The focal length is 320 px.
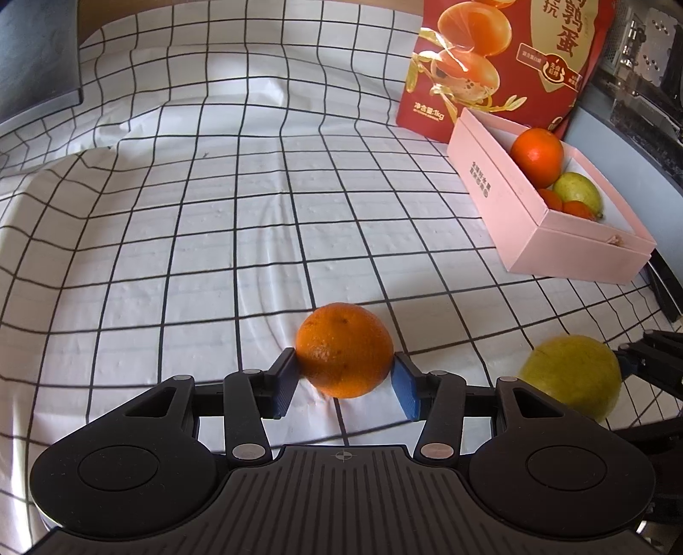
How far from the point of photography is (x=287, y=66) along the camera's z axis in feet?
0.987

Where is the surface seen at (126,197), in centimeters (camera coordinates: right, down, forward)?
(-19.6, -7.8, 23.7)

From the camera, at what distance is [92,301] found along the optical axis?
16.8 cm

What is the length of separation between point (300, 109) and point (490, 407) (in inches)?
13.44

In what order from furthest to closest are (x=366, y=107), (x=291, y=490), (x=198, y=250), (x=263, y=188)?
(x=366, y=107) → (x=263, y=188) → (x=198, y=250) → (x=291, y=490)

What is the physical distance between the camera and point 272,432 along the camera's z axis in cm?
14.2

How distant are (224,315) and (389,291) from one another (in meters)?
0.105

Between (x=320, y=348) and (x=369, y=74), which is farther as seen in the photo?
(x=369, y=74)

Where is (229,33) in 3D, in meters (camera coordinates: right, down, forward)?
(-0.137, -0.304, 0.286)

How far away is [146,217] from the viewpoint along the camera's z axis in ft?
0.730

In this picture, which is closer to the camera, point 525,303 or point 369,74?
point 525,303

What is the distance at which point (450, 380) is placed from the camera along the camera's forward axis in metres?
0.098

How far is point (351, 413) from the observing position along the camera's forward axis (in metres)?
0.154

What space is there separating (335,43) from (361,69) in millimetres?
52

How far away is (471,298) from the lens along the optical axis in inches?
8.42

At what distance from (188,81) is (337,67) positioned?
0.187 metres

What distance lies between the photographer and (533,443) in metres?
0.056

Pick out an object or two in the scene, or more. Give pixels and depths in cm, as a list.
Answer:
- orange (344, 348): 12.9 cm
- white checked cloth (214, 214): 23.3 cm
- pink box (512, 205): 22.8 cm
